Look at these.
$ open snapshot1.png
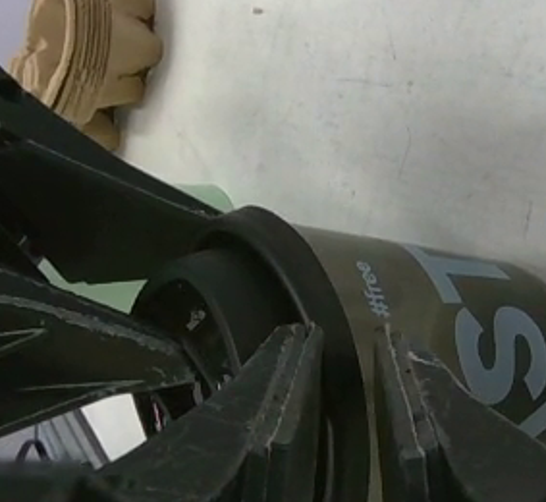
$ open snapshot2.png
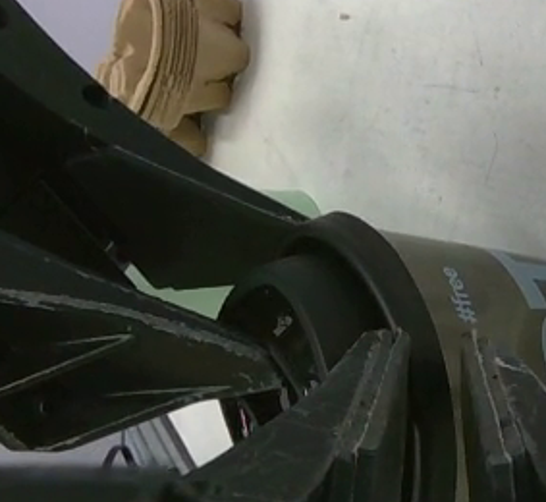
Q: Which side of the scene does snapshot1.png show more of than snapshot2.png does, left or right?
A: right
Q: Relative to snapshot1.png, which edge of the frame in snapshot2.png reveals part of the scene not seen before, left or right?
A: left
